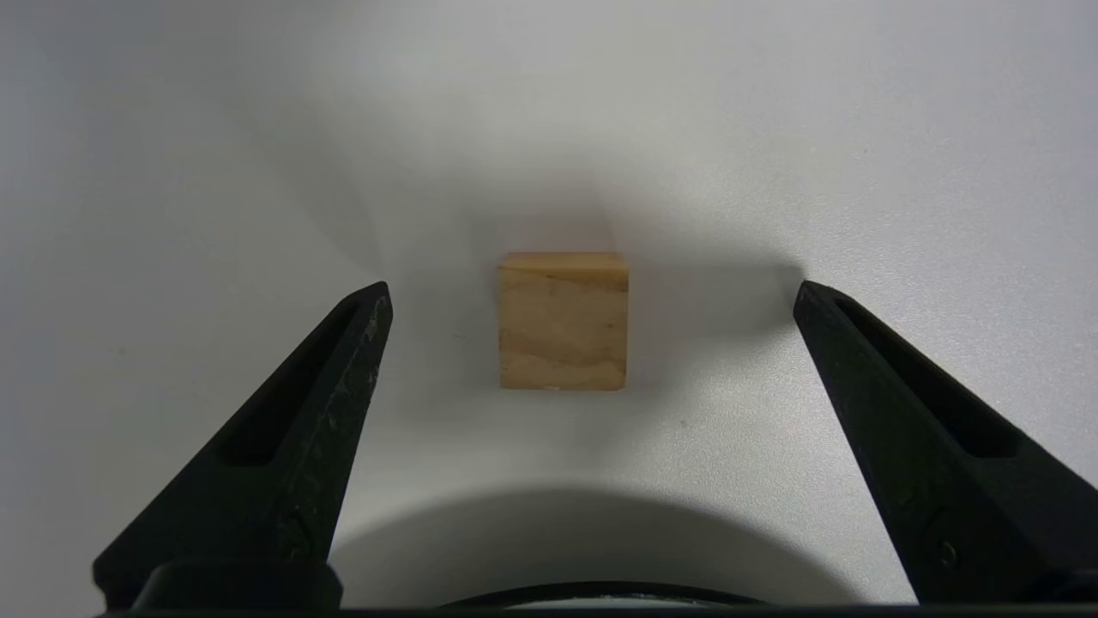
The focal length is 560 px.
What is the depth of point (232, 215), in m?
0.136
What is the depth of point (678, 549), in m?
0.145
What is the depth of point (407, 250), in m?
0.135
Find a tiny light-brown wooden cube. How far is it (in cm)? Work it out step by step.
Position in the image: (563, 322)
Edges: (497, 321), (628, 321)
Span in pixels = 628 − 497 = 131 px
Physical span ≈ 2.5 cm
Depth = focal length × physical span ÷ span in pixels = 560 × 2.5 ÷ 131 = 10.7 cm
